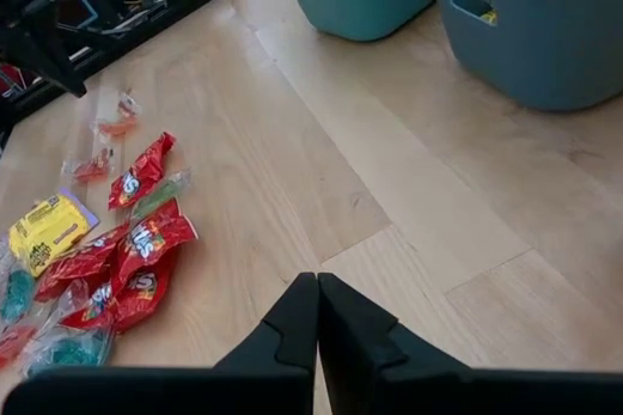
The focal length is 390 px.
[request] The red packet located at [133, 184] — how long is it in centimetres? Roughly is fine.
[reply] About 9 cm.
[request] What is the depth value of the red packet located at [133, 184] in centimetres? Roughly is fine.
[reply] Roughly 35 cm from the viewpoint.
[request] Find the depth of the yellow packet located at [59, 221]. Measure in centimetres. Roughly is fine.
[reply] 36 cm or so.
